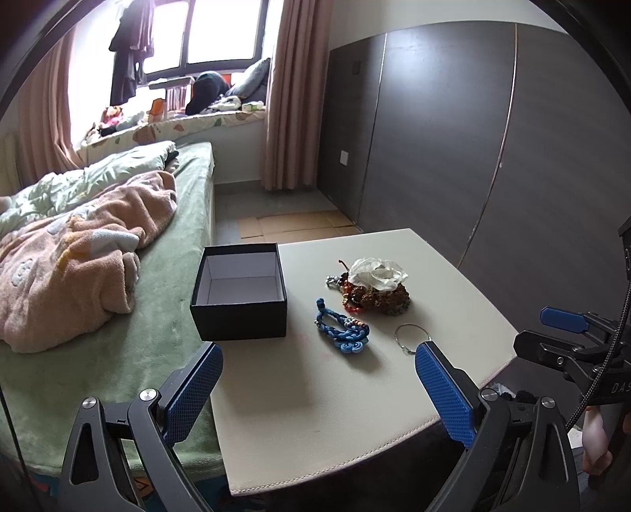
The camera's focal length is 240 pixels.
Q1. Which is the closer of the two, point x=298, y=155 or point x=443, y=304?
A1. point x=443, y=304

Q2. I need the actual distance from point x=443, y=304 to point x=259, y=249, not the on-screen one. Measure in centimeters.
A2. 29.1 cm

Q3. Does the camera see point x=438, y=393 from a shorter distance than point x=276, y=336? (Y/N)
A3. Y

